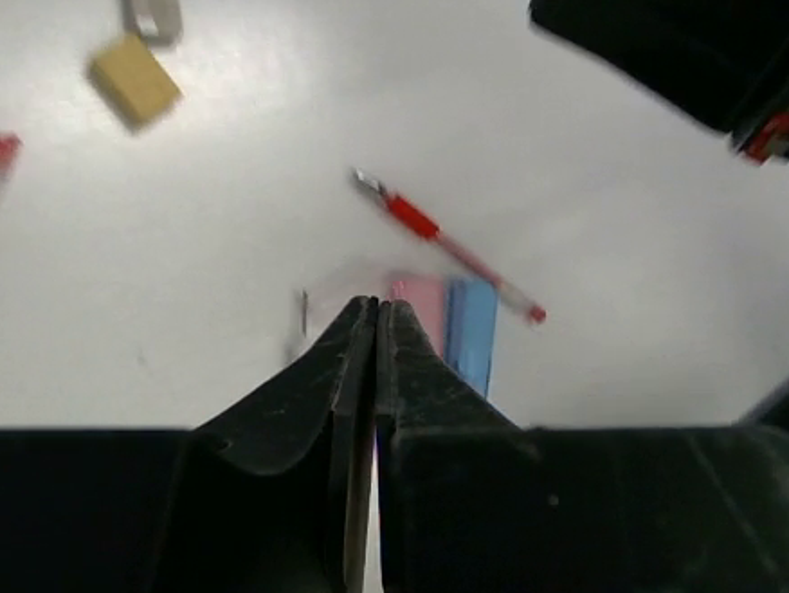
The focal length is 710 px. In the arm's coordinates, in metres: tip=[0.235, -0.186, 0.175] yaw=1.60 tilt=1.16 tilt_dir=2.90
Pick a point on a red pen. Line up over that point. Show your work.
Red pen: at (389, 200)
Spot straight below the gripper: (181, 343)
Gap right in the image ~ 0.096 m
Gap up in the image ~ 0.071 m
Image right, in the arm's axes = (cos(yaw), sin(yaw)) = (cos(1.60), sin(1.60)) = (-0.029, 1.000)
Image up, in the arm's axes = (-sin(yaw), cos(yaw)) = (-1.000, -0.029)
Move = gap right * image right + gap up * image up = 0.096 * (-0.029, 1.000) + 0.071 * (-1.000, -0.029) = (-0.074, 0.094) m
Goal = tip + move = (0.235, -0.186) + (-0.074, 0.094) = (0.161, -0.092) m
Length of the move = sqrt((-0.074)**2 + 0.094**2) = 0.120 m
Lined up already (within 0.02 m)? 0.120 >= 0.02, so no
